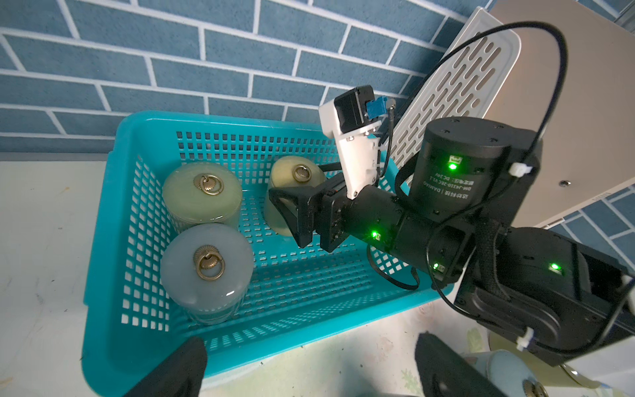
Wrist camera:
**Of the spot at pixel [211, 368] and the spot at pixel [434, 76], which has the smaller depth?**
spot at pixel [211, 368]

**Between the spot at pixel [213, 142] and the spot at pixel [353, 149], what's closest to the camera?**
spot at pixel [353, 149]

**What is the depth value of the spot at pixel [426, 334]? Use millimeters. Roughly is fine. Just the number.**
87

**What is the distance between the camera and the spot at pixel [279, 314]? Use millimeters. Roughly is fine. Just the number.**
285

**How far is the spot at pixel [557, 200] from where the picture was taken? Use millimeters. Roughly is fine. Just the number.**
272

